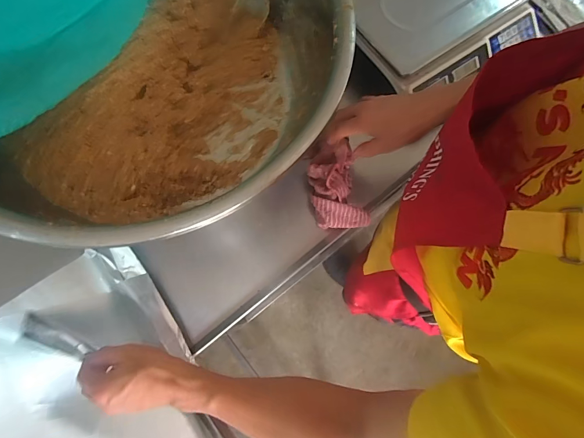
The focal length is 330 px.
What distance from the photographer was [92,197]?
1.764ft

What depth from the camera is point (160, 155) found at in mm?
578

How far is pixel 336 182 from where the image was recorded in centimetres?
57.0

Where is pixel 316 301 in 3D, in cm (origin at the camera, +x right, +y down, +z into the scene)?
(9.9, 34.0, 134.5)

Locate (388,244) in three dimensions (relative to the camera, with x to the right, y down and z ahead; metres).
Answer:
(0.163, 0.044, 0.554)

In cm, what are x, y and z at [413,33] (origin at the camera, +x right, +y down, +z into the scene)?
(21.9, -33.5, 59.1)

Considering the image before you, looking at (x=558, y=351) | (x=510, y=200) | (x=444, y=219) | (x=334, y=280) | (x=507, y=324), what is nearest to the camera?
(x=558, y=351)

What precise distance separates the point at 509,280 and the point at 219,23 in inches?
27.42

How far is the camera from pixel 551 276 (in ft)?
0.62

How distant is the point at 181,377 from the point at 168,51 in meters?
0.58

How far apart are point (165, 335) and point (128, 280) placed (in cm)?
10.9

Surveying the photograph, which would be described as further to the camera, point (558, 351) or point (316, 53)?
point (316, 53)

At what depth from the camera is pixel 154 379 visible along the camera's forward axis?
38.0cm

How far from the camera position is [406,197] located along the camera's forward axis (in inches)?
16.17

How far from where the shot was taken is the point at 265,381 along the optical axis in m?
0.39

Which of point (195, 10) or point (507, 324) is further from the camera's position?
point (195, 10)

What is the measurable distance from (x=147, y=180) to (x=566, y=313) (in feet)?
1.83

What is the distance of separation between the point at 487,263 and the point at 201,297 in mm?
475

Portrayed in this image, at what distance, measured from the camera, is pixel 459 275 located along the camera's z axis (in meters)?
0.28

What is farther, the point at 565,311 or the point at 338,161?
the point at 338,161

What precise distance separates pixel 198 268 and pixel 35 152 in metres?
0.34

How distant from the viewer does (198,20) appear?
2.149ft

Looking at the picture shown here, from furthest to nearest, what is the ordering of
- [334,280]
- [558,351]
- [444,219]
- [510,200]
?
[334,280], [444,219], [510,200], [558,351]
